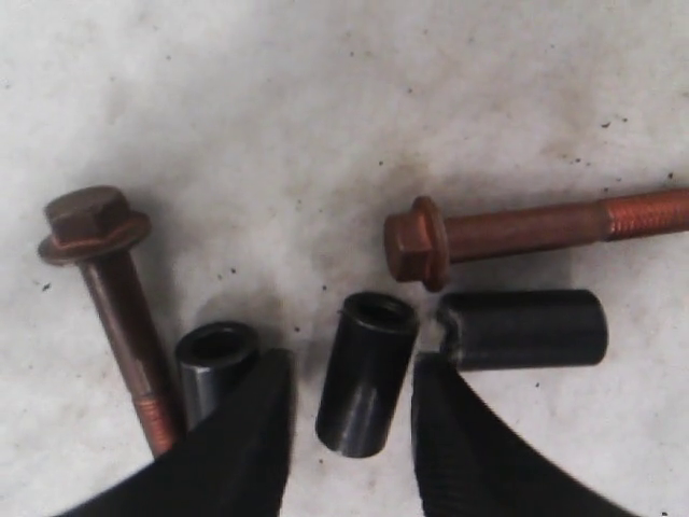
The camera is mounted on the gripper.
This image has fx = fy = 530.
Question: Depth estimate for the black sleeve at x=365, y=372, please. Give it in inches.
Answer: Roughly 4.6 inches.

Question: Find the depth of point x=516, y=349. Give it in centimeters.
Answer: Point x=516, y=349 sits about 11.6 centimeters away.

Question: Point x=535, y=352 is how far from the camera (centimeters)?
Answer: About 11.7 centimeters from the camera.

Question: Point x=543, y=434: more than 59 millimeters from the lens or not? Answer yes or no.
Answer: yes

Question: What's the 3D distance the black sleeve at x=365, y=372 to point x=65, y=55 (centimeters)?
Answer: Estimated: 8.6 centimeters.

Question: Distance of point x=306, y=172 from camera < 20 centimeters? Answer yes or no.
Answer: yes

